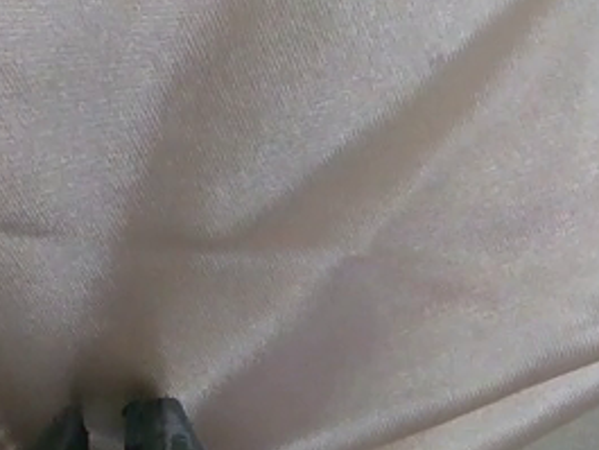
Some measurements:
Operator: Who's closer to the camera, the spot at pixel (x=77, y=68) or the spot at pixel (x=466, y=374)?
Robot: Of the spot at pixel (x=77, y=68) and the spot at pixel (x=466, y=374), the lower depth value goes to the spot at pixel (x=77, y=68).
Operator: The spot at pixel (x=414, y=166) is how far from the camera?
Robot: As far as I can tell, the spot at pixel (x=414, y=166) is 145 millimetres from the camera.
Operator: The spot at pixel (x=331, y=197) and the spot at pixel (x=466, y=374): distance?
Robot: Measured point to point, the spot at pixel (x=331, y=197) and the spot at pixel (x=466, y=374) are 42 millimetres apart.
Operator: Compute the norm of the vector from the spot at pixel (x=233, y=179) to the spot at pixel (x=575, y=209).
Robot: Taking depth into account, the spot at pixel (x=233, y=179) and the spot at pixel (x=575, y=209) are 55 millimetres apart.
